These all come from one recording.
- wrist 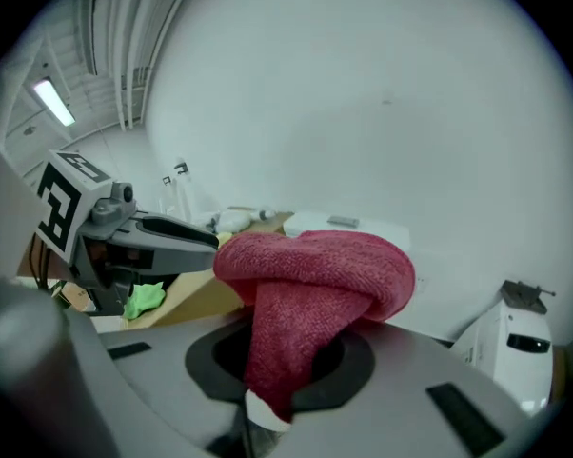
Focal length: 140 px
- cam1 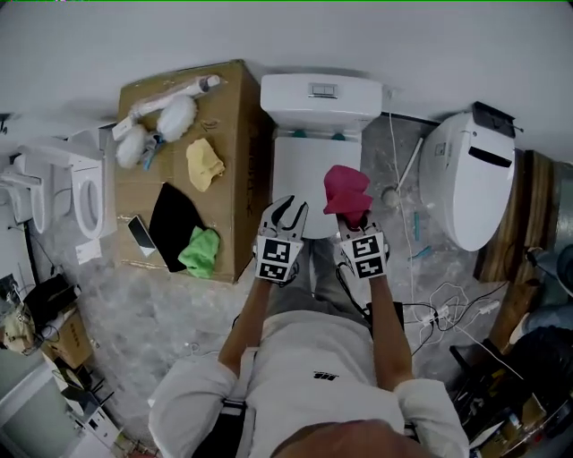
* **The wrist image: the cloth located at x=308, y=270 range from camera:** 6.1 cm
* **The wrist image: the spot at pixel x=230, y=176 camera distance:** 87.7 cm
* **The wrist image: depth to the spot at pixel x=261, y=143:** 61.9 cm
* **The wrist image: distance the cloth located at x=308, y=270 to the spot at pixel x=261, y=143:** 71.4 cm
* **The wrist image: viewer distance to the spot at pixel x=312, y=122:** 44.5 cm
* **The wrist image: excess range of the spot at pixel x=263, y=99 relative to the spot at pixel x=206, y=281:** 9.7 cm
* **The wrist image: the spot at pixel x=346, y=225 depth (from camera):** 36.5 cm
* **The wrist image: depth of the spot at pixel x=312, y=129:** 45.8 cm
